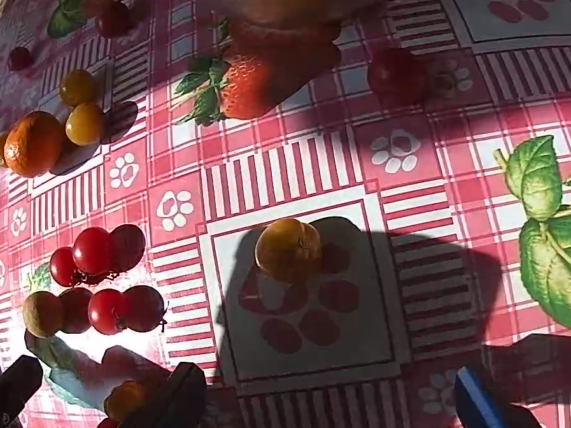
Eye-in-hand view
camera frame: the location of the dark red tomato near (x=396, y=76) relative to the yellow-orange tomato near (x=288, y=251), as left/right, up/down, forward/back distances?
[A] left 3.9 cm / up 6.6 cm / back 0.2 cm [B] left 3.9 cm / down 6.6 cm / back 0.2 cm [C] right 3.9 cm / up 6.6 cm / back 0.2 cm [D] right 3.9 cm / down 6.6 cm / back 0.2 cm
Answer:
C
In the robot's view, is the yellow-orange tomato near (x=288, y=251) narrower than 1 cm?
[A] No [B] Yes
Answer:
A
